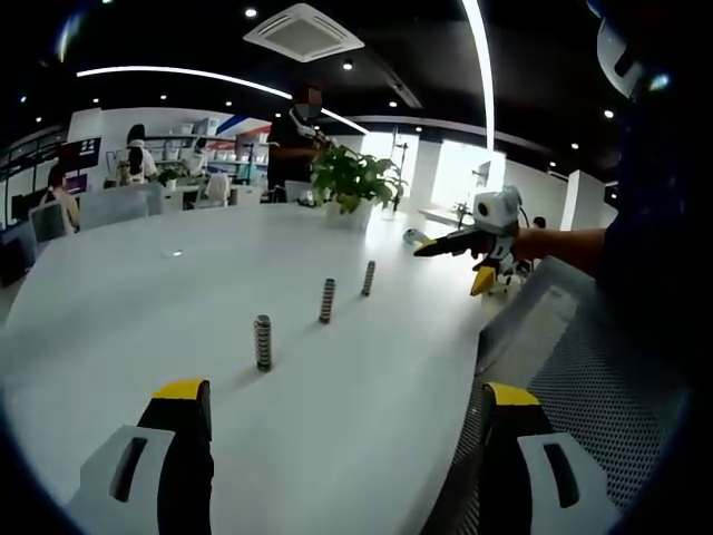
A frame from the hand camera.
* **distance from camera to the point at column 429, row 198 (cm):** 468.8
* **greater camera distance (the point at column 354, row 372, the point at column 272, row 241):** point at column 272, row 241
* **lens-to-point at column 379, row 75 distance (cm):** 289.4
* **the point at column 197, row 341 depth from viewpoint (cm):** 21.6
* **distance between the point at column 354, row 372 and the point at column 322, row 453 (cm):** 9.8
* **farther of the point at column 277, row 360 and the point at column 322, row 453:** point at column 277, row 360
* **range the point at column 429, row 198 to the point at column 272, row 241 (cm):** 476.0
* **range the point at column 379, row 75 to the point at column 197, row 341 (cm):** 444.0
